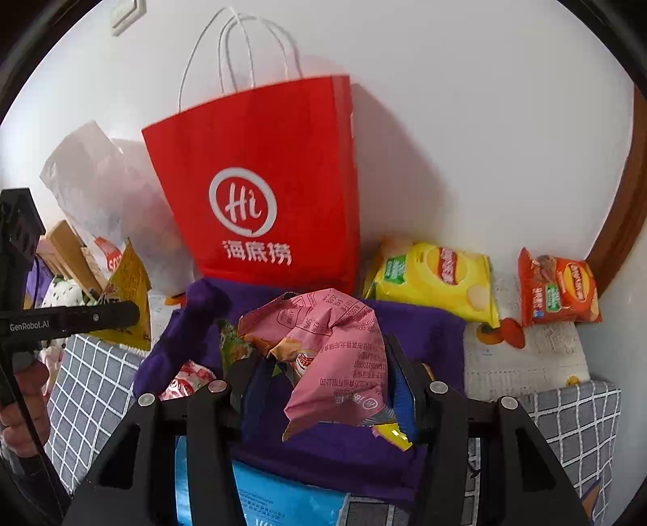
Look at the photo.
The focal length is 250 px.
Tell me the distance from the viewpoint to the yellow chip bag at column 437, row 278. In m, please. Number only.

0.297

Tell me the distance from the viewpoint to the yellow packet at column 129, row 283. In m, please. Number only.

0.154

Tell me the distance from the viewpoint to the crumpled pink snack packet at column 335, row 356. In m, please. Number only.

0.090

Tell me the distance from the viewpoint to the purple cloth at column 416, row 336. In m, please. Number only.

0.267

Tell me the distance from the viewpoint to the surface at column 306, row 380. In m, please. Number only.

0.087

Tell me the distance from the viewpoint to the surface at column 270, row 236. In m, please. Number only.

0.270

